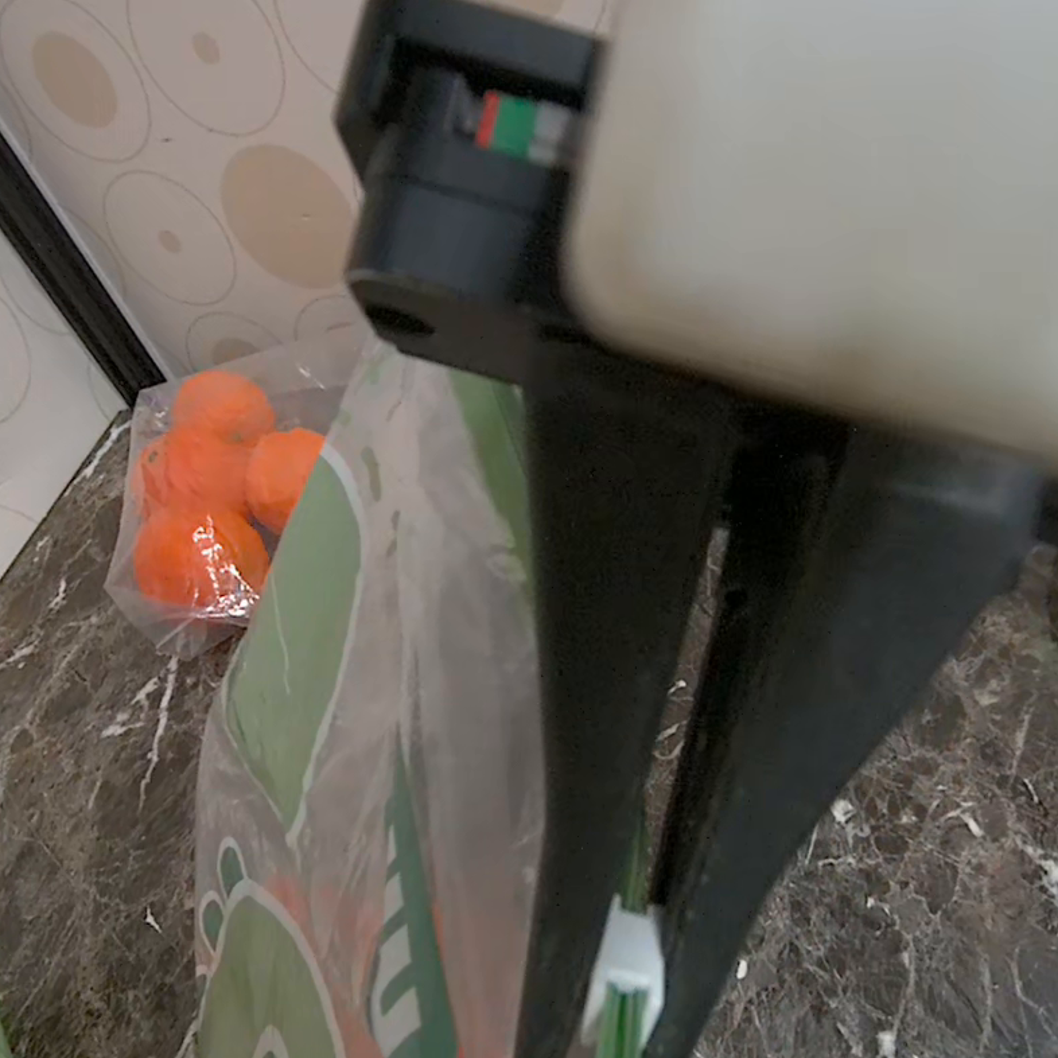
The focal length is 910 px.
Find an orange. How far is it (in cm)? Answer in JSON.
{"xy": [222, 404], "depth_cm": 61.0}
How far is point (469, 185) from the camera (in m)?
0.087
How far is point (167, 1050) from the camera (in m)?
0.409
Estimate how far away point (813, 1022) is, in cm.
34.9
